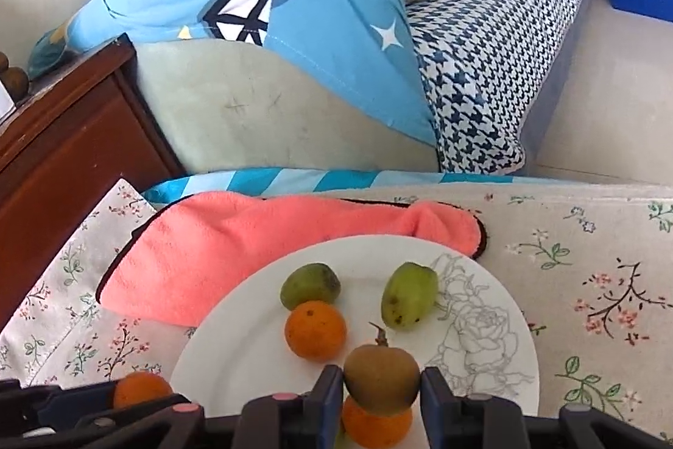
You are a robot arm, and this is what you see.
is the coral-pink cloth at (203, 243) left or right of the green fruit at (312, 282) in this picture? left
With the gripper fingers opening to 50 millimetres, is the orange at (315, 332) narrow enough to fit between them? Yes or no? yes
Looking at the picture, would you say the coral-pink cloth at (203, 243) is left or right of the orange at (315, 332)? left
Please state how far the green fruit at (312, 282) has to travel left/right, up/down and forward/back, in directions relative to the camera, to get to the white plate at (237, 359). Use millimetres. Roughly is fine. left 47 millimetres / down 47 millimetres / forward 4 millimetres
